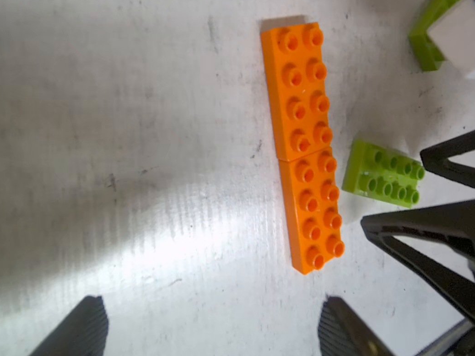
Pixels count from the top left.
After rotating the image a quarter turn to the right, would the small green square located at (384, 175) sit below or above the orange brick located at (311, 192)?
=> Below.
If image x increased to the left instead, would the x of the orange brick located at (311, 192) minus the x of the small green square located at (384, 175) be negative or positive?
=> Positive.
